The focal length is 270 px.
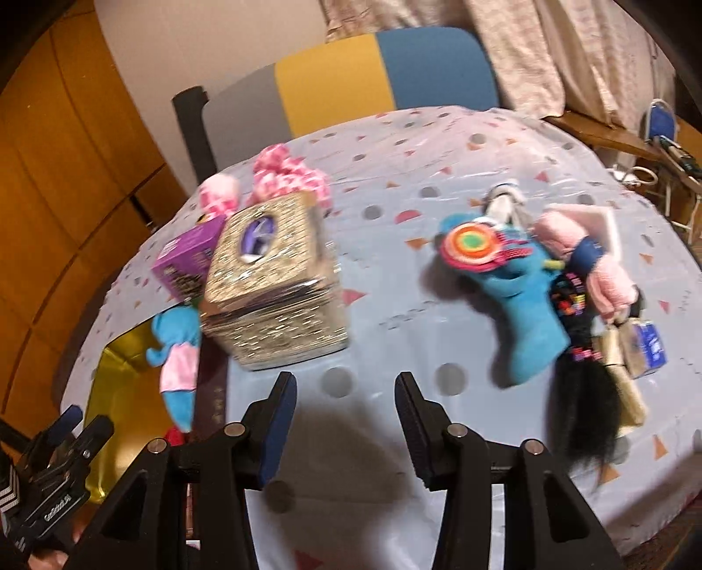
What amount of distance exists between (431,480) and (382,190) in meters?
0.453

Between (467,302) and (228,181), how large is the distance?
38.2 centimetres

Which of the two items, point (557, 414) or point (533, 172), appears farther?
point (533, 172)

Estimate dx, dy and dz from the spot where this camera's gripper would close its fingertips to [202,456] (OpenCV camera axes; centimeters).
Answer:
(-4.4, 0.9, -6.5)

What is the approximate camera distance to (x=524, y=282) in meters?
0.194

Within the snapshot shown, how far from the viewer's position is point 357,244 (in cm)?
36.0

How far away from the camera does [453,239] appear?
22.9 cm

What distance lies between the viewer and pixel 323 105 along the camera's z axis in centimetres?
73.3

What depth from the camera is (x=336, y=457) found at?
19.8cm

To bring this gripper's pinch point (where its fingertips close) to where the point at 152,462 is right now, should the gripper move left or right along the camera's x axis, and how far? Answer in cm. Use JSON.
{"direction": "left", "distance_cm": 5.7}

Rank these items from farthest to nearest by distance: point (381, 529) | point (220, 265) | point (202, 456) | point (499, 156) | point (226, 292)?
point (499, 156)
point (220, 265)
point (226, 292)
point (381, 529)
point (202, 456)

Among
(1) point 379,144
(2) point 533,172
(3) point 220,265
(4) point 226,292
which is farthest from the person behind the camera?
(1) point 379,144

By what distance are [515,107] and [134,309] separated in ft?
4.166

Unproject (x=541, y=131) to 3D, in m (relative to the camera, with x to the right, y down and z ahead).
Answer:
(0.529, -0.472, 0.464)

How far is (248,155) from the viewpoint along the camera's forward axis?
0.891m

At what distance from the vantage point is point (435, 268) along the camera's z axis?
11.79 inches

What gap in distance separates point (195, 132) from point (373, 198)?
41.27 inches

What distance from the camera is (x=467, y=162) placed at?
40.4 cm

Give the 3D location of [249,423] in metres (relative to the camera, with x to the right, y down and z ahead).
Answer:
(-0.032, 0.039, 0.080)

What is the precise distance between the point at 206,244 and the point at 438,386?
0.965ft

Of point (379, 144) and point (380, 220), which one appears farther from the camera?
point (379, 144)

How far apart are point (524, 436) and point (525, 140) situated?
0.549 metres

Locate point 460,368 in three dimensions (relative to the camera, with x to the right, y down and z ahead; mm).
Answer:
(103, 55, 221)

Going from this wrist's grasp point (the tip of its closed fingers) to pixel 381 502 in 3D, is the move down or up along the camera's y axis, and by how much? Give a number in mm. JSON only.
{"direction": "down", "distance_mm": 112}

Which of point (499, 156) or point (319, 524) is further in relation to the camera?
point (499, 156)

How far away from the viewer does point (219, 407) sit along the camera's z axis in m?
0.236

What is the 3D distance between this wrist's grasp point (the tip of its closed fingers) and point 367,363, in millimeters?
123
